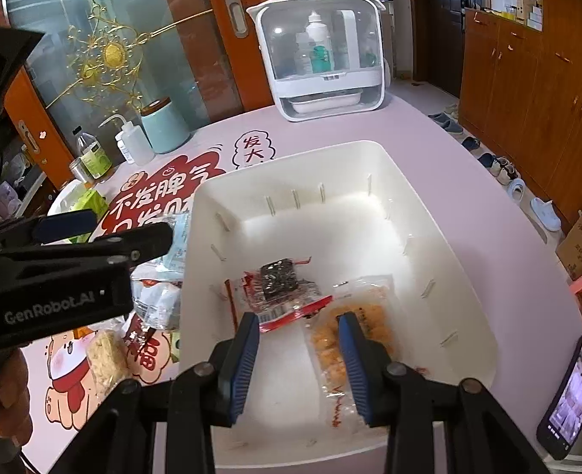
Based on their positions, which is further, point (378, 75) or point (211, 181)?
point (378, 75)

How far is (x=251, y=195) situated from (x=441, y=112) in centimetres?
239.4

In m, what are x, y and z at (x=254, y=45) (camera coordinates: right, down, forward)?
(-0.097, -0.501, 0.543)

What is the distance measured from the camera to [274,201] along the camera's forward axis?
36.3cm

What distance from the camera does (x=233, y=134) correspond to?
58.9cm

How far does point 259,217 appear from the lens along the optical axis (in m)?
0.377

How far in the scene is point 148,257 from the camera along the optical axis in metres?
0.116

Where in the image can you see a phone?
[573, 389]

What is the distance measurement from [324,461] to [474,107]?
2265 mm

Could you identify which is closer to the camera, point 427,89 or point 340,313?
point 340,313

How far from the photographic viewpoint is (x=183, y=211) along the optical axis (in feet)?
1.435

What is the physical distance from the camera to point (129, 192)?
0.541m

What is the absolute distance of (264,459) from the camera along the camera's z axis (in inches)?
5.42

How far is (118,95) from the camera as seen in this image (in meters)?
0.558

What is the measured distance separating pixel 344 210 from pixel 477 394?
0.318 m

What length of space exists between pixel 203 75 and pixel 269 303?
67.0 centimetres

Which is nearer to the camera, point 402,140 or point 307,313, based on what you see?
point 307,313

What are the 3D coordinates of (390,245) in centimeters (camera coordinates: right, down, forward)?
(12.3, 0.9, 30.9)
